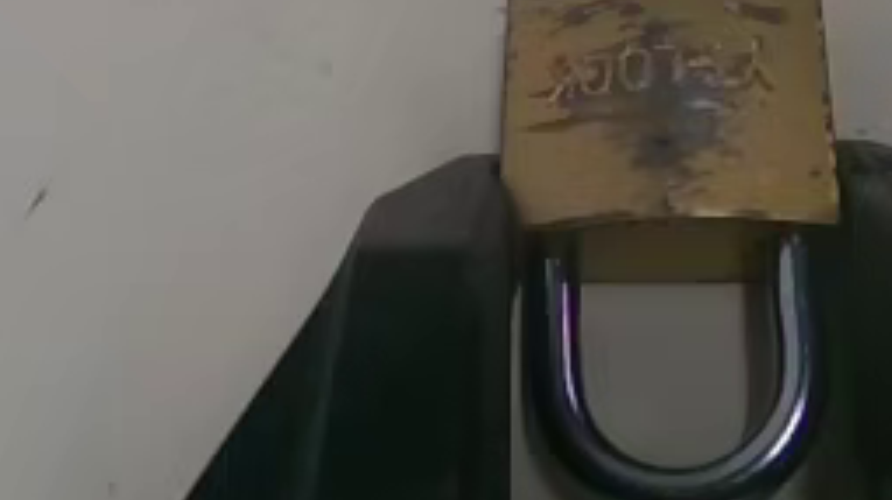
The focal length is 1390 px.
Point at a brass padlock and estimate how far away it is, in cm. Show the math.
Location: (669, 131)
Edge pixels: (503, 180), (834, 151)
Size in pixels = sqrt((834 - 503)^2 + (180 - 151)^2) = 332 px
True size: about 2.3 cm
Depth = focal length * true size / size in pixels = 1390 * 2.3 / 332 = 9.6 cm
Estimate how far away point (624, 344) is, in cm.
9.9
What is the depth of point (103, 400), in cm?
10.1
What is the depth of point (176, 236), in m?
0.108
